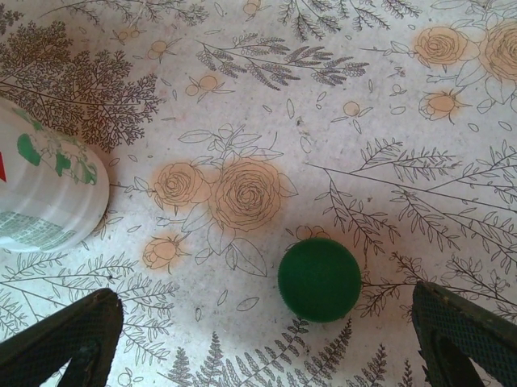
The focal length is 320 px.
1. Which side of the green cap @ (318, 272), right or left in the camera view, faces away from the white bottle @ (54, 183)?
Right.
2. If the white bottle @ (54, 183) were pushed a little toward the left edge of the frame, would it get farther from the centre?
Yes.
